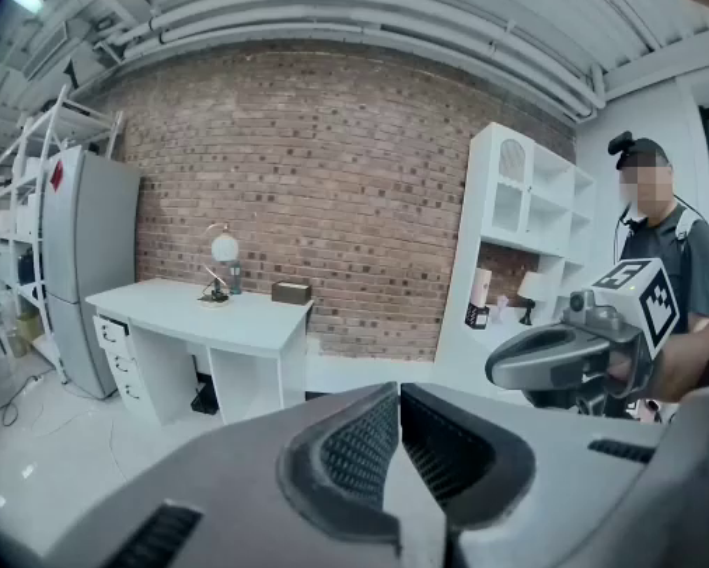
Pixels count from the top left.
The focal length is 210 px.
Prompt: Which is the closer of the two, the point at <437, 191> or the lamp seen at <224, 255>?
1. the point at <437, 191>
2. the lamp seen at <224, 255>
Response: 2

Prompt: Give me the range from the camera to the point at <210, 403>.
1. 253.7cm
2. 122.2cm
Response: 2

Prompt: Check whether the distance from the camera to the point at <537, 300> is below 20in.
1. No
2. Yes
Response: 1

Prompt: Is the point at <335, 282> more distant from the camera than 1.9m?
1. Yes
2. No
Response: 2

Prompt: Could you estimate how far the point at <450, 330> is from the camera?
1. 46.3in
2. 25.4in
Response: 1

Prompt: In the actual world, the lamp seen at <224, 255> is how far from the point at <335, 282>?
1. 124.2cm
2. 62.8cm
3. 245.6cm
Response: 2

